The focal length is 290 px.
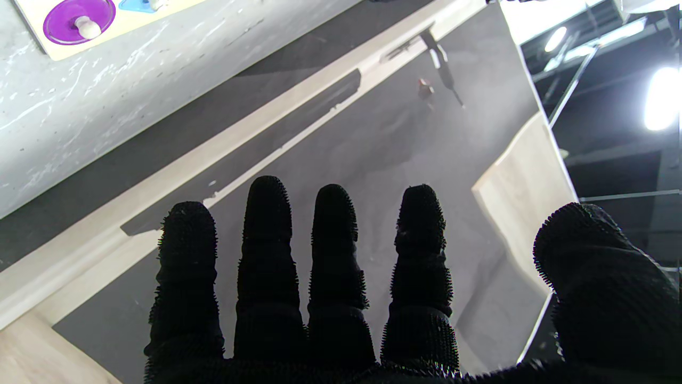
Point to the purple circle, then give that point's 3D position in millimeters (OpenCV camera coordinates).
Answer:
(79, 23), at (-176, -118, 196)

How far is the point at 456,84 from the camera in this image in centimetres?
87.9

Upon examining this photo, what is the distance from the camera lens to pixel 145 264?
1.559 feet

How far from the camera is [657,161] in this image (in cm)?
319.2

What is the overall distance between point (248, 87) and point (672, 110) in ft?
14.55

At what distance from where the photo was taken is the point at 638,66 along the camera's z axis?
354.4cm

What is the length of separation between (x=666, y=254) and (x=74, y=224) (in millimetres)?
4671

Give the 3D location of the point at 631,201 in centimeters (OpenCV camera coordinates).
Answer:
(338.1, 7.4, 328.8)

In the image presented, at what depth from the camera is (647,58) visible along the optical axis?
11.435 ft

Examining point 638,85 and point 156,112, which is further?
point 638,85

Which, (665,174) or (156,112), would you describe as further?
(665,174)

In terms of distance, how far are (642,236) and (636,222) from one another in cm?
16.0

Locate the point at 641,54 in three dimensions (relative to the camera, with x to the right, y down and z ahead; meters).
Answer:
(3.800, -1.758, 3.538)

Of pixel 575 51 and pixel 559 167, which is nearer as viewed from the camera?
pixel 559 167

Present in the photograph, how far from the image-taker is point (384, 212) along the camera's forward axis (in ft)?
2.41

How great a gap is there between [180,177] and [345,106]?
0.39 metres

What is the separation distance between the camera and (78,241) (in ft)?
1.41

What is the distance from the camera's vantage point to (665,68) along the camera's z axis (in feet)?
10.90
